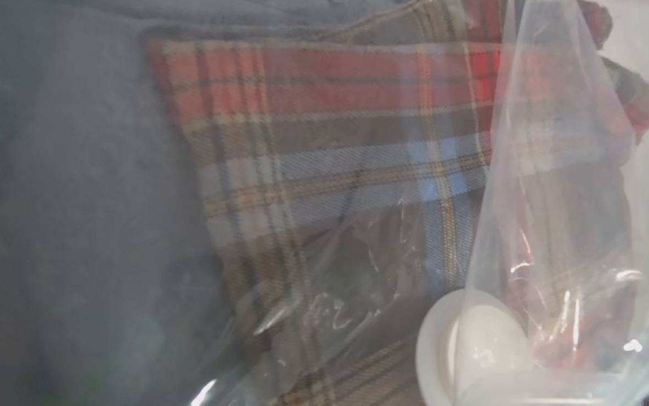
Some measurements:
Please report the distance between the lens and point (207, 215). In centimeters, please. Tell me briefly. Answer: In camera coordinates, point (207, 215) has a depth of 11 cm.
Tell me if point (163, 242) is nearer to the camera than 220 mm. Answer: yes
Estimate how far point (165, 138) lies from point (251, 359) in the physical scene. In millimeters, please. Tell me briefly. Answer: A string stretched from point (251, 359) to point (165, 138) would measure 63 mm.
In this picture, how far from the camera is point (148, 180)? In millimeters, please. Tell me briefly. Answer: Point (148, 180) appears at a camera distance of 109 mm.
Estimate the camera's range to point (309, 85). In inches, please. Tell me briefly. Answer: The z-distance from the camera to point (309, 85) is 5 in.
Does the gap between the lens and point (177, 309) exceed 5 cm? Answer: yes
